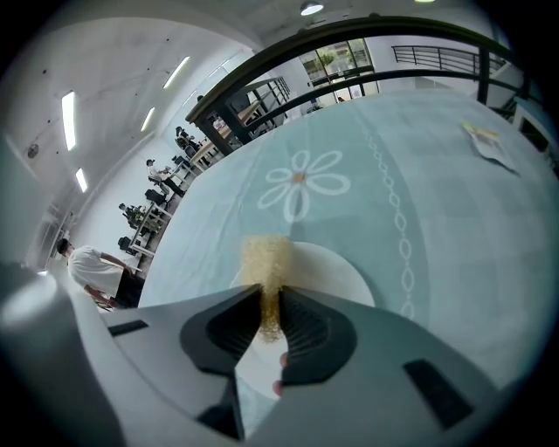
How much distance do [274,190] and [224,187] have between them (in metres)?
0.185

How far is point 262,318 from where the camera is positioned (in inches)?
3.81

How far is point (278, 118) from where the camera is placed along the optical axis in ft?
5.807

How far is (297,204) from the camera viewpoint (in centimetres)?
18.1

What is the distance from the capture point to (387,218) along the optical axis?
10.9 centimetres

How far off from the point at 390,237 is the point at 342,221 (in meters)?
0.052

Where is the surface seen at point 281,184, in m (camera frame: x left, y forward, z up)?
(-0.014, 0.220, 0.064)

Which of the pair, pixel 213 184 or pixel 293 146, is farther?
pixel 213 184

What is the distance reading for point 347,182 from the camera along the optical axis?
15.6 cm

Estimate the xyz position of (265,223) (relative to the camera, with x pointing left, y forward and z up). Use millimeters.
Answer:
(13, 194, -2)

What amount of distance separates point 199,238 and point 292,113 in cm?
328.3

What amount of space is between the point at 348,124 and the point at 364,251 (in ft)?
0.864

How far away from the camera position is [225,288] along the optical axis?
170 mm

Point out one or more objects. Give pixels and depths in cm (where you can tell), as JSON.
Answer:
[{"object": "yellow sponge", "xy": [265, 262], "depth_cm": 10.6}, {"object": "small white plate", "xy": [327, 271], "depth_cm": 11.1}, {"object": "small paper packet", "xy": [490, 144]}]

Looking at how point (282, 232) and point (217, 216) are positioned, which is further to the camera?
point (217, 216)

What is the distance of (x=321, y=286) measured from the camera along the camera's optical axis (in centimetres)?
11.0

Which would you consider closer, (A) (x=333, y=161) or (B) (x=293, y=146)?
(A) (x=333, y=161)

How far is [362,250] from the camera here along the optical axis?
0.110m
